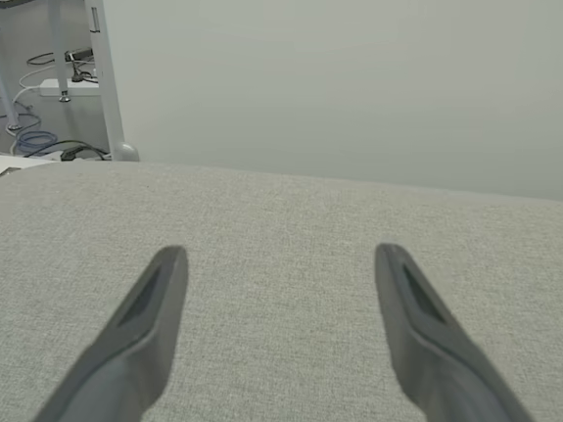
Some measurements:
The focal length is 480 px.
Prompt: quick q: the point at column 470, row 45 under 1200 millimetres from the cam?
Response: Yes

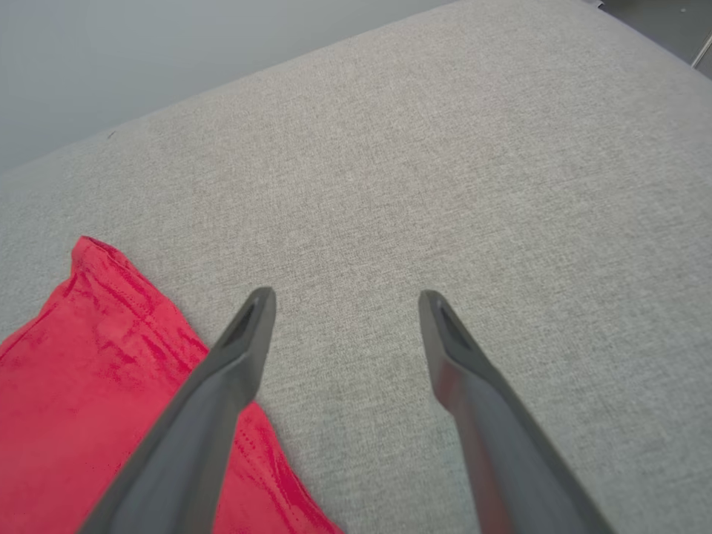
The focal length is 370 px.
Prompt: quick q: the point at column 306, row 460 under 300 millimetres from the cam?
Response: Yes

